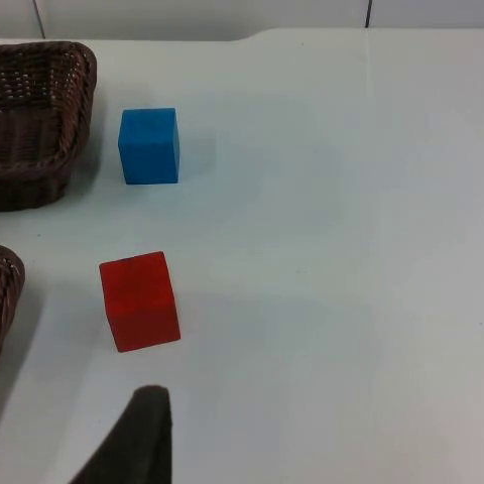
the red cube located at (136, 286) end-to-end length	0.066 metres
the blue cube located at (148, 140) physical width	0.054 metres
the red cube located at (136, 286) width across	0.046 metres
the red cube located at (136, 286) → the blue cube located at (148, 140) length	0.160 metres
